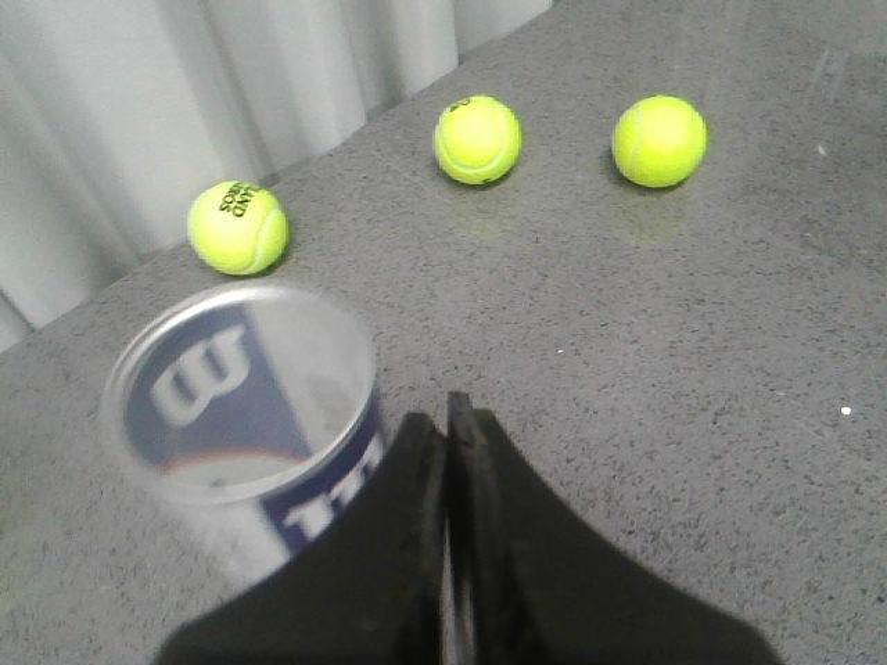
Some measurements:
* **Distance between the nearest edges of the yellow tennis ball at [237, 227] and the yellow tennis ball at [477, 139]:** 0.126 m
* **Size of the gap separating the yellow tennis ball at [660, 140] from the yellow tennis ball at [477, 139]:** 0.069 m
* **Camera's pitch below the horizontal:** 52°
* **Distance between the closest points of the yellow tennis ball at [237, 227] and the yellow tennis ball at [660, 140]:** 0.250 m
